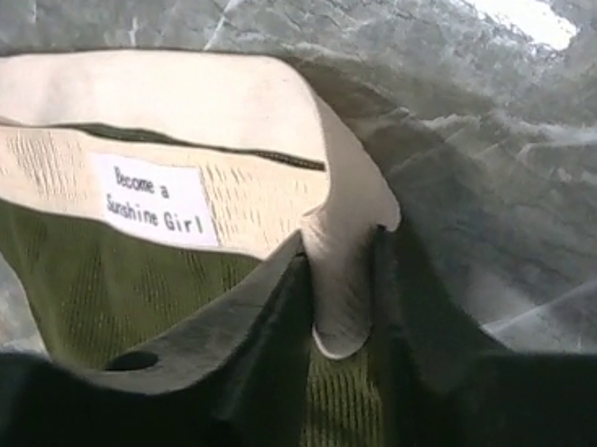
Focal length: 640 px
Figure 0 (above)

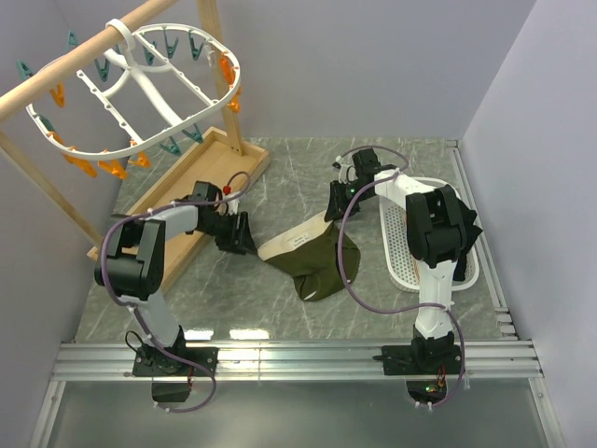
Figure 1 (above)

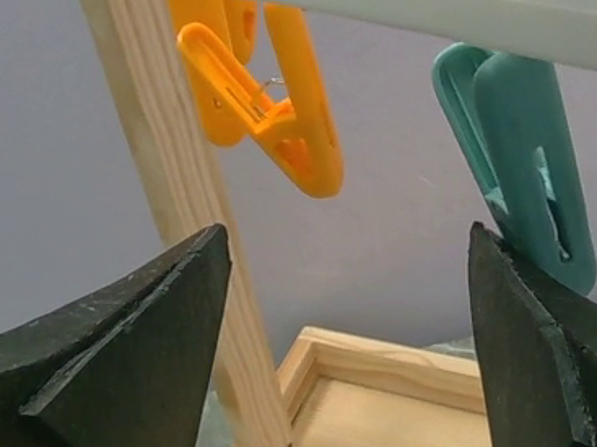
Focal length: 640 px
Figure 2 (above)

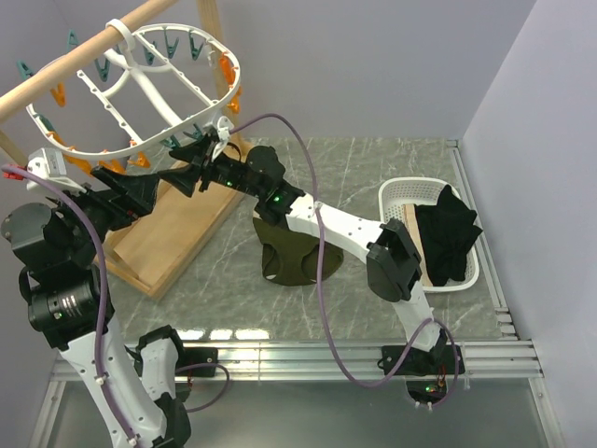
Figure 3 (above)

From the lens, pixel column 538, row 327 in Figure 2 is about 0.086m away.
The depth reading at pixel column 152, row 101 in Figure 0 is 0.203m.
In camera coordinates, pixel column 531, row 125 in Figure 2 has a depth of 0.108m.
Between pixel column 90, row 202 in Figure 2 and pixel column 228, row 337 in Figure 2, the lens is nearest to pixel column 228, row 337 in Figure 2.
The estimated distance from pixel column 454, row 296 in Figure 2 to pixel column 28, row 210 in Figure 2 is 0.376m.
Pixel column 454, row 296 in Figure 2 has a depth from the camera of 0.604m.
